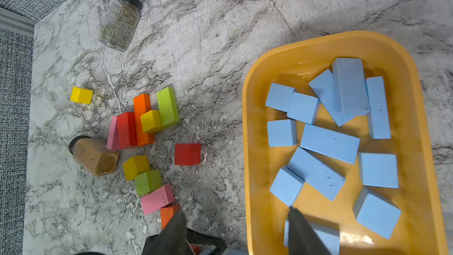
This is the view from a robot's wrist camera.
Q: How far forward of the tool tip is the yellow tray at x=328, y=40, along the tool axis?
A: 159 millimetres more.
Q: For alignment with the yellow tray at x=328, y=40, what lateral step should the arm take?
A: Roughly 92 millimetres to the right.
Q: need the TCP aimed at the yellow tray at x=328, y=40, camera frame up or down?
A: Go up to aim at the yellow tray at x=328, y=40.
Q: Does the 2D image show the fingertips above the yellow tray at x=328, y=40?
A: No.
